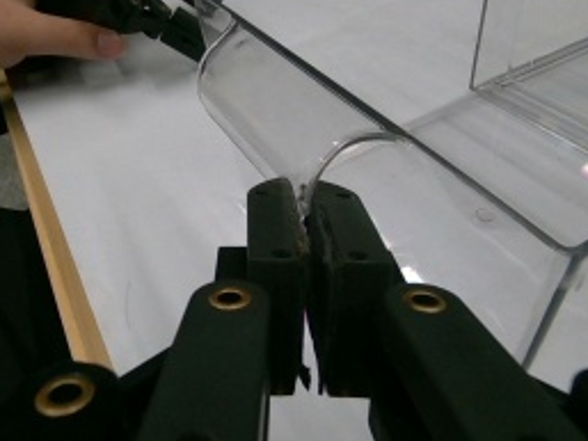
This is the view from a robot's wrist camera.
Comparing the surface at column 142, row 138 with the surface at column 129, row 37, the nearer to the camera is the surface at column 142, row 138.
The distance of the surface at column 541, row 161 from the surface at column 142, row 138 is about 206 mm.
Relative to the camera, the surface at column 236, row 387 sits at a depth of 57 mm.
The distance between the lens and the surface at column 133, row 131 is 285 mm.
The estimated distance from the surface at column 129, row 37 to the surface at column 133, row 131 is 137 mm.
The vector from the surface at column 385, row 49 to the surface at column 236, row 387 has a length of 309 mm.
Looking through the camera, the surface at column 385, row 49 is about 328 mm away.
The surface at column 541, row 161 appears at a camera distance of 238 mm.
